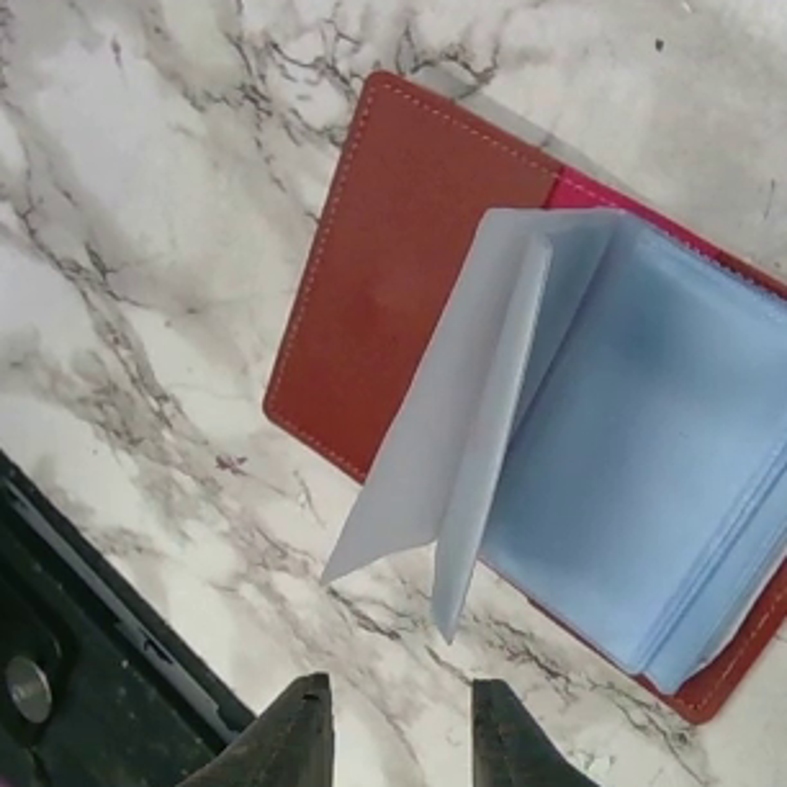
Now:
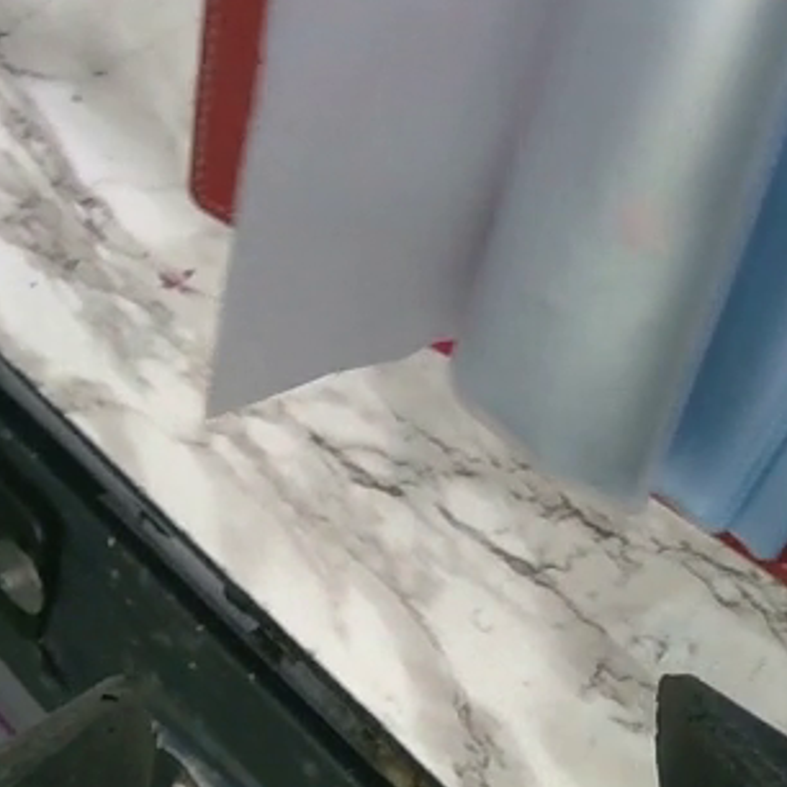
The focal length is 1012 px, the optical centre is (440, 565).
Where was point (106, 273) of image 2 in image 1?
[167, 452]
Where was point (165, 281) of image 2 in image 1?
[220, 463]
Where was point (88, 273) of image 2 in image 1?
[150, 450]
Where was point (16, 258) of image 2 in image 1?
[84, 430]
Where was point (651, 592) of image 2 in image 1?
[585, 718]
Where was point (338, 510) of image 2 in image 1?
[343, 647]
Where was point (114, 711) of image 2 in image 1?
on the gripper
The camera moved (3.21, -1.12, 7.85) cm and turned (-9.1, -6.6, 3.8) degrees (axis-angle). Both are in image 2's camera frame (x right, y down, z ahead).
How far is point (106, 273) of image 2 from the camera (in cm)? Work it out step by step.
Same point in image 1: (167, 452)
Lens distortion: small
Without the rotation = (167, 452) rotated by (9.1, 6.6, -3.8) degrees = (271, 305)
Shift in x = 271 − 106 = 165 px
Pixels from centre = 271 − 440 = -169 px
Depth = (focal length × move right − pixels from centre × move ahead) / shift = (1012 × 3.21 − (-169) × 7.85) / 165 = (3248.52 − (-1326.65)) / 165 = 4575.17 / 165 = 27.7 cm
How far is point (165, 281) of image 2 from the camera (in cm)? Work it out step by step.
Same point in image 1: (220, 463)
Lens distortion: small
Without the rotation = (220, 463) rotated by (9.1, 6.6, -3.8) degrees = (324, 311)
Shift in x = 324 − 165 = 159 px
Pixels from centre = 324 − 440 = -116 px
Depth = (focal length × move right − pixels from centre × move ahead) / shift = (1012 × 3.21 − (-116) × 7.85) / 159 = (3248.52 − (-910.6)) / 159 = 4159.12 / 159 = 26.2 cm
